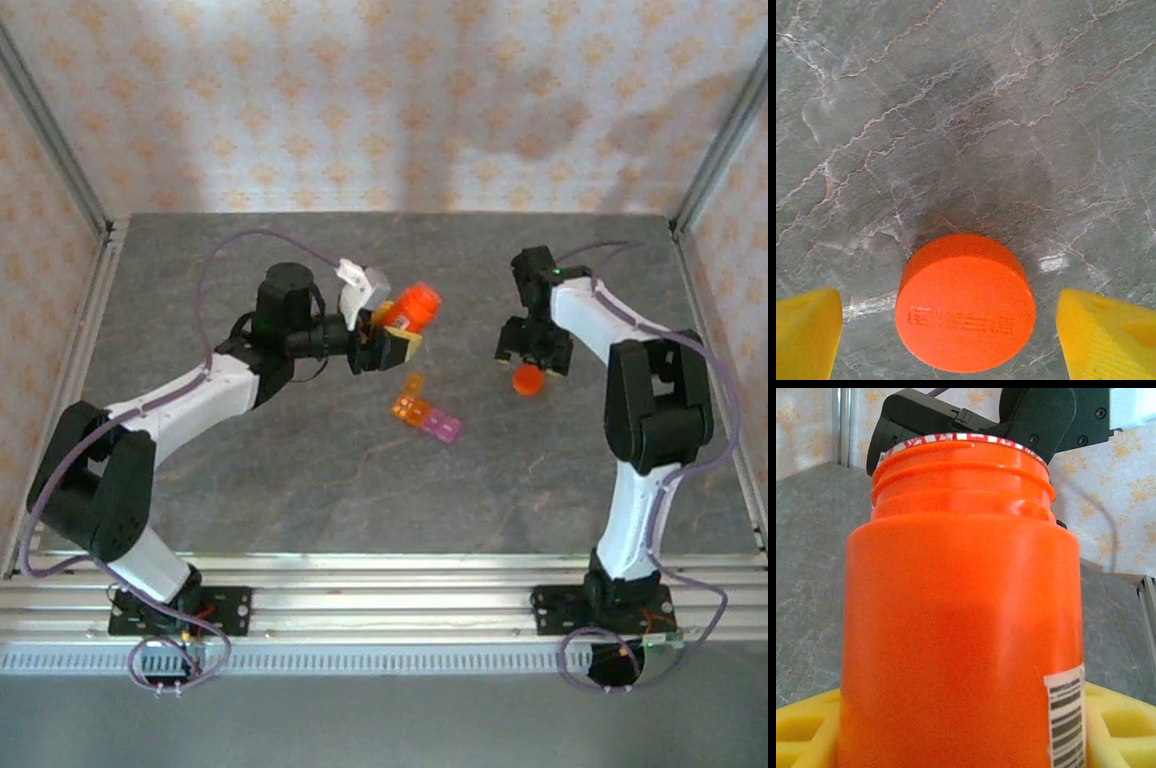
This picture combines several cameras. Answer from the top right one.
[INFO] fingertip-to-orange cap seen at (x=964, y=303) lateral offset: Right by 0.5 centimetres
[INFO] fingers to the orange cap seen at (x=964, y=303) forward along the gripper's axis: 1.2 centimetres
